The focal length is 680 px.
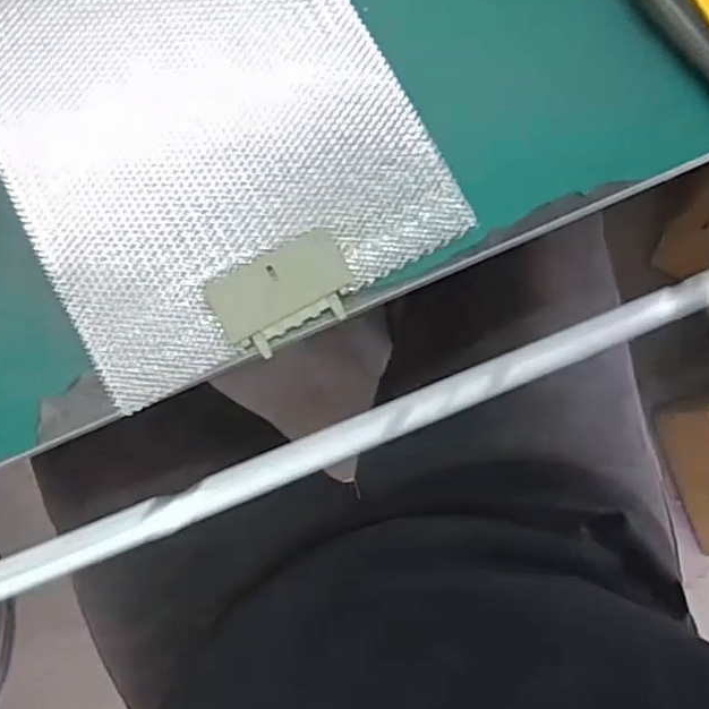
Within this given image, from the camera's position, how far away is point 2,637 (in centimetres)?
95.0

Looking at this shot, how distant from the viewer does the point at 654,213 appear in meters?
1.011

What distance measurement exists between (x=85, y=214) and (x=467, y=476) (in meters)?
0.354

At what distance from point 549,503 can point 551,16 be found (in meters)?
0.349

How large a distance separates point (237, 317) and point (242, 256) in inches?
1.54

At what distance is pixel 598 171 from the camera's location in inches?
19.44

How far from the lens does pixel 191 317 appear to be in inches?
16.59

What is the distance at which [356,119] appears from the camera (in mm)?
433

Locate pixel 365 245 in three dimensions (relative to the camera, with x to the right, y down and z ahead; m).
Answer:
(0.004, -0.068, 0.428)

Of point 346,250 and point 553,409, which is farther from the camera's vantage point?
point 553,409

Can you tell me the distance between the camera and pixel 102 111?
0.440 meters

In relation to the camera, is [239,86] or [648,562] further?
[648,562]

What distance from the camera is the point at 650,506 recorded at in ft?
1.833

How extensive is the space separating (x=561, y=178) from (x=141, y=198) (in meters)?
0.300

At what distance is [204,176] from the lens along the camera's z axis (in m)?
0.436

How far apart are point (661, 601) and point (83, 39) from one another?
55.9 cm

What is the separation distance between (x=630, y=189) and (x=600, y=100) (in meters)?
0.087

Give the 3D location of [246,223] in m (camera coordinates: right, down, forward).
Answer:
(-0.071, -0.083, 0.430)

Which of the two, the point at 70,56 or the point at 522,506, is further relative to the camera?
the point at 522,506

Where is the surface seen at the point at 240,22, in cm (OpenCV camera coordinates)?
(-7.7, -21.7, 44.7)

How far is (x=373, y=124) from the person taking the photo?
1.418 ft
